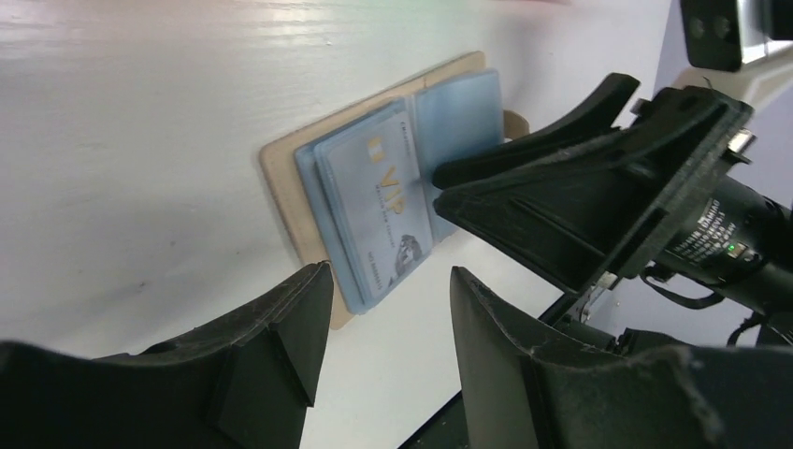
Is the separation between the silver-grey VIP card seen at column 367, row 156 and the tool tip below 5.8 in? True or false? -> True.
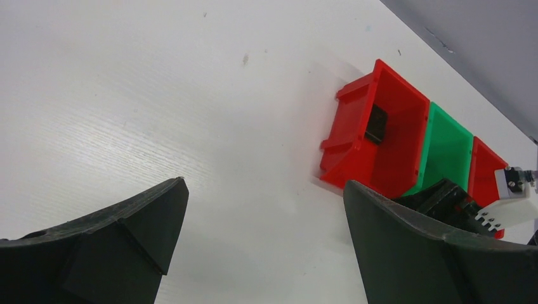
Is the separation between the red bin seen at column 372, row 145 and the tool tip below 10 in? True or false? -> False.
